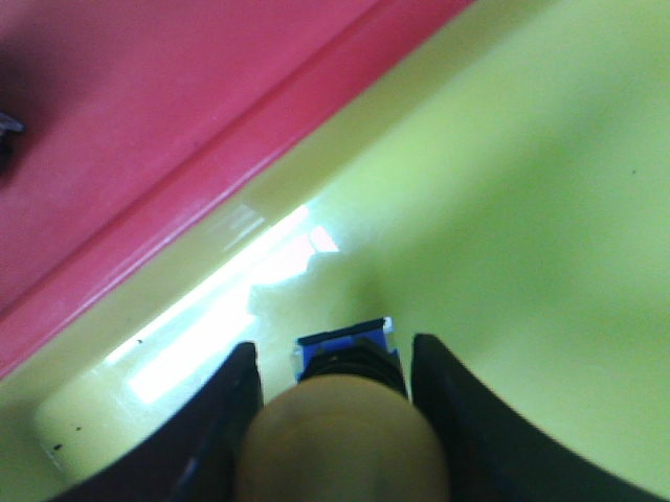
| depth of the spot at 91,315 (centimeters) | 16 |
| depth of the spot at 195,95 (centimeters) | 18 |
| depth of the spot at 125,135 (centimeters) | 18 |
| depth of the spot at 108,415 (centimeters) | 19 |
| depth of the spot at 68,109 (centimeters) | 18 |
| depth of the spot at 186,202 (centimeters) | 15 |
